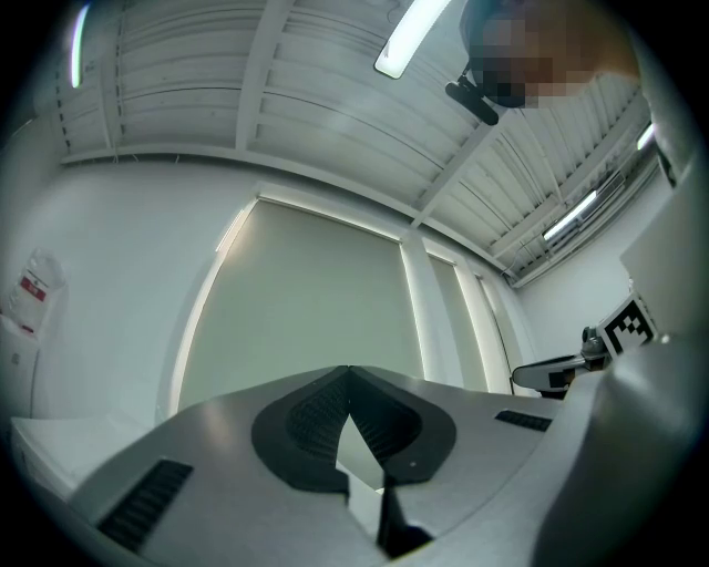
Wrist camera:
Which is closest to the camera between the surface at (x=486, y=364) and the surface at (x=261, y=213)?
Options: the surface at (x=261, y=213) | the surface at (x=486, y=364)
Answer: the surface at (x=261, y=213)
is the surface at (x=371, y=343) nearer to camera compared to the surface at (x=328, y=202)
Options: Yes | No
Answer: Yes
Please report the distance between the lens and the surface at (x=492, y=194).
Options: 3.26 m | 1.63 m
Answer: 1.63 m
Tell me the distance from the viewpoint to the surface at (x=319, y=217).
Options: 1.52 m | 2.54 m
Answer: 1.52 m
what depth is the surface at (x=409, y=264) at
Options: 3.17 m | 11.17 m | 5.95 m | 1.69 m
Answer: 1.69 m
